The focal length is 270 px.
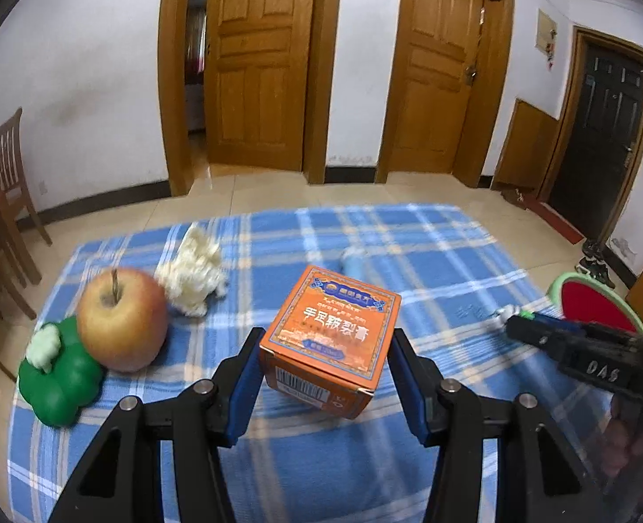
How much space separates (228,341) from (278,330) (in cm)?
10.0

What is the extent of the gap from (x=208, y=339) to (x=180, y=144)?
1.62 m

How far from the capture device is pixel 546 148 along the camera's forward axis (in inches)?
69.39

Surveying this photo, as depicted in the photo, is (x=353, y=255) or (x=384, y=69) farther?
(x=384, y=69)

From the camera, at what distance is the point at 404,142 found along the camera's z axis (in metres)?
1.86

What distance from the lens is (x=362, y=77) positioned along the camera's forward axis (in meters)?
1.29

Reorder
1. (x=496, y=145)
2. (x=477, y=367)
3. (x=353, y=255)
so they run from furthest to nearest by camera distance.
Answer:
(x=496, y=145) → (x=353, y=255) → (x=477, y=367)

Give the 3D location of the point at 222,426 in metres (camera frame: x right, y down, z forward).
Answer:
(-0.027, 0.045, 0.061)

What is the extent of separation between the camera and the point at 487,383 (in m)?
0.15

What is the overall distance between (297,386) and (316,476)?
0.07m

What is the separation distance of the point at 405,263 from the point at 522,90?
7.831ft

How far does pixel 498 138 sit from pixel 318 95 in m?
1.52

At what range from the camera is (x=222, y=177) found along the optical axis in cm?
174.2

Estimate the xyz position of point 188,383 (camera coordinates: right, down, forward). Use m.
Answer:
(-0.085, 0.077, 0.145)

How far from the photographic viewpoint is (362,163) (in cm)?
167.4

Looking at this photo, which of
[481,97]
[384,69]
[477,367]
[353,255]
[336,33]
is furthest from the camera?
[481,97]

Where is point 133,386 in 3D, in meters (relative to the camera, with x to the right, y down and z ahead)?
(-0.129, 0.084, 0.137)

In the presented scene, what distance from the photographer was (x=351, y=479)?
110mm

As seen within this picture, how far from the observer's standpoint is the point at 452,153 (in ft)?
6.68

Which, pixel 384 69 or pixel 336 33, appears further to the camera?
pixel 384 69

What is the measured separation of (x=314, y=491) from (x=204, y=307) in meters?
0.15

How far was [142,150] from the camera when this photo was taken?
1.26 meters

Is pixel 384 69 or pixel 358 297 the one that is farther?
pixel 384 69
